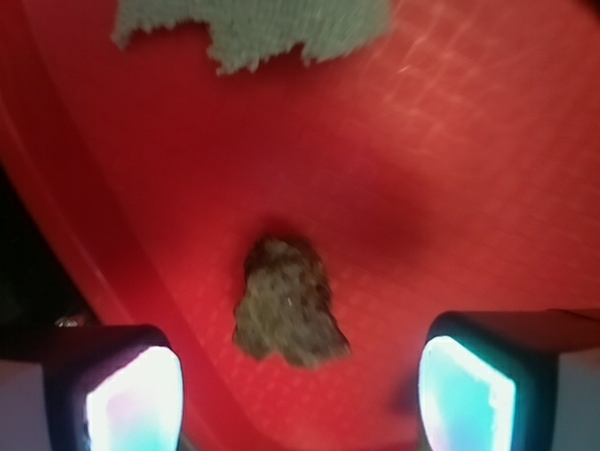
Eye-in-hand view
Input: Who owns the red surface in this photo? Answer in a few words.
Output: Can't tell from the photo.
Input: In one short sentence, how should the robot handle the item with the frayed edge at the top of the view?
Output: Pinch it gently and lift it slowly so the ragged edge doesn't snag or tear further.
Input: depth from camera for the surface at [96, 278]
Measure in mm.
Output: About 100 mm from the camera.
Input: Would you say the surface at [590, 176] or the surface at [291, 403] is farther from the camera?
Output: The surface at [291, 403], I'd say.
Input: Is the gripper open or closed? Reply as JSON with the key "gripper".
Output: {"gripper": "open"}
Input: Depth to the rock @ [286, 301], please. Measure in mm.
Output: The camera is 86 mm from the rock @ [286, 301].
